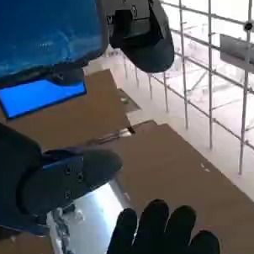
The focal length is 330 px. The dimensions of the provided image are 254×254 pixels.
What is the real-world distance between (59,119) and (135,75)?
2.252m

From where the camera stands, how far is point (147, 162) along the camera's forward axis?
132.42 inches

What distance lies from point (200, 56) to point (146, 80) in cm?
123.6

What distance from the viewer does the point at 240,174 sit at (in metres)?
3.477

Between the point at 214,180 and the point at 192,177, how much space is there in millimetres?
200

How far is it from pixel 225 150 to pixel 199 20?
1618mm

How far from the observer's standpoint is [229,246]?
2456 millimetres

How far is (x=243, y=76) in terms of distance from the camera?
146.18 inches

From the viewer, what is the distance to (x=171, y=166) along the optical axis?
328.6 cm

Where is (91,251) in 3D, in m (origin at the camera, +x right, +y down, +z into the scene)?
(-0.302, 1.050, 2.718)

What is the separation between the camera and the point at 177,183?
10.118 ft

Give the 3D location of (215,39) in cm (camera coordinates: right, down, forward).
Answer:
(103.8, -102.8, 399.8)

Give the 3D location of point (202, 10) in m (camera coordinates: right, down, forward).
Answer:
(0.888, -1.377, 4.042)

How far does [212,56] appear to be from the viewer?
162.33 inches

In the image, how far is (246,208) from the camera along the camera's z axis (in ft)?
9.069

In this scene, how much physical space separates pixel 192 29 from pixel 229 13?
72.5cm

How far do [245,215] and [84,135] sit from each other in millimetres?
1862

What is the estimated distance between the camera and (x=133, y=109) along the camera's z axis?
479.0 cm
